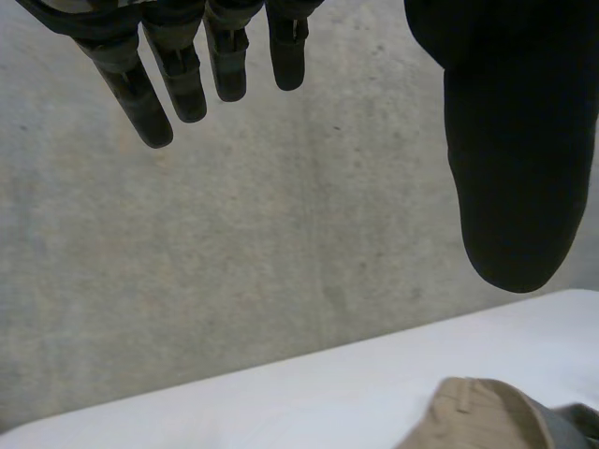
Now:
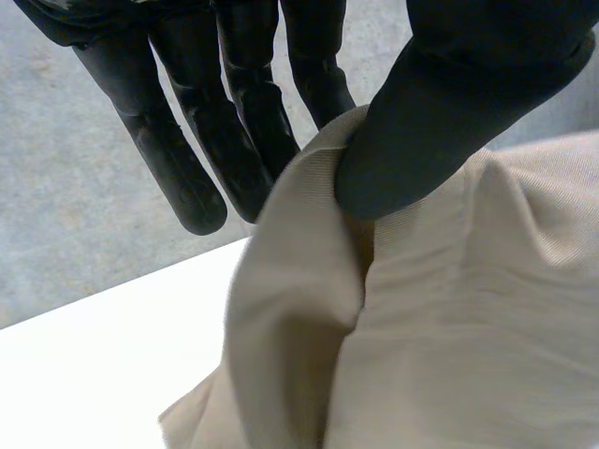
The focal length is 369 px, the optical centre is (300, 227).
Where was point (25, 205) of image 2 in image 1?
[108, 285]
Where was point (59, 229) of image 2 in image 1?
[133, 315]
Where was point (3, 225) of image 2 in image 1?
[82, 304]
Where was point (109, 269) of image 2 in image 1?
[173, 366]
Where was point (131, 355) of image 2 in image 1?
out of view
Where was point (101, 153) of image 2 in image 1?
[193, 242]
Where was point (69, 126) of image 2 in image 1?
[169, 213]
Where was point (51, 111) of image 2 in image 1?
[157, 197]
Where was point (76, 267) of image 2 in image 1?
[139, 359]
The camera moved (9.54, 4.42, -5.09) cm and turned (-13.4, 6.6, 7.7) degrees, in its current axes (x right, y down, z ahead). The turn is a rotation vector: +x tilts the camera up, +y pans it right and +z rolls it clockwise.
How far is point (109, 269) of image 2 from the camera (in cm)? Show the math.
Match in image 1: (173, 366)
Lens distortion: small
Corrected for the turn = (173, 366) rotated by (13.4, -6.6, -7.7) degrees = (147, 296)
Shift in x = 147 - 109 = 38 px
Pixels from centre = 147 - 300 = -153 px
Depth = (focal length * move right - pixels from centre * move ahead) / shift = (369 * 9.54 - (-153) * (-5.09)) / 38 = (3520.26 - 778.77) / 38 = 2741.49 / 38 = 72.1 cm
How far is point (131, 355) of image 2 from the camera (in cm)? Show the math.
Match in image 1: out of view, so can't triangulate
Estimated depth ≈ 47.4 cm
